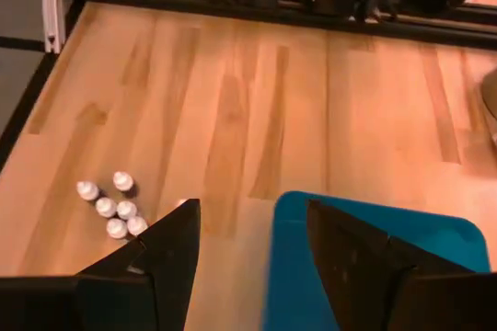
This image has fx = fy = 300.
[request] Where's the small white-capped bottle seen at [137, 221] relative to the claw, left or right?
[reply] Left
[request] gripper pushed 3 inches where it points... still short of the small white-capped bottle seen at [137, 221]? Reply YES or NO.
[reply] YES
[request] vertical offset, wrist-cam image, gripper line to the small white-capped bottle seen at [137, 221]
A rough figure will do.
[reply] 4 inches down
